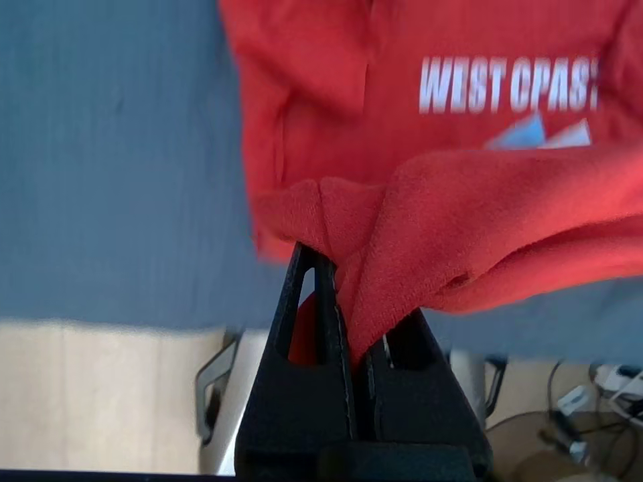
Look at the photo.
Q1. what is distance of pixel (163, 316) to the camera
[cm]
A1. That's 31.5 cm.

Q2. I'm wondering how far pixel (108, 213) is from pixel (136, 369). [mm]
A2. ~828 mm

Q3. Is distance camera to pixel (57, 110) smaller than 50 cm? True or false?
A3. True

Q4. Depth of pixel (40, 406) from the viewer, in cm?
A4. About 94.8 cm from the camera.

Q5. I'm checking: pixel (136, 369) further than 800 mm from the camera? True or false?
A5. True

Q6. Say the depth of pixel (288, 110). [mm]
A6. Depth: 231 mm.

